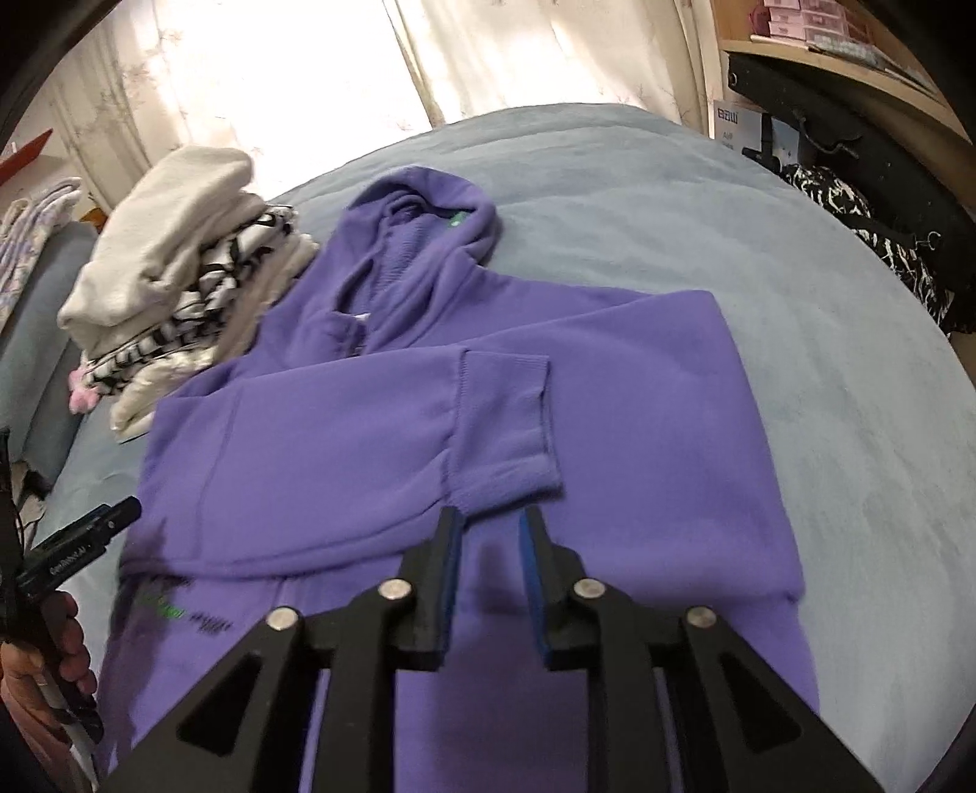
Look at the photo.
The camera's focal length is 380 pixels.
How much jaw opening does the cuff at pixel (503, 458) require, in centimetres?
4.9 cm
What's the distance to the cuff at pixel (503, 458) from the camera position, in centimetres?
17.7 cm
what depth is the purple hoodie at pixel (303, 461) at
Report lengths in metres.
0.208 m
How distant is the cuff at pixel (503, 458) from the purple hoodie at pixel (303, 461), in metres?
0.124 m
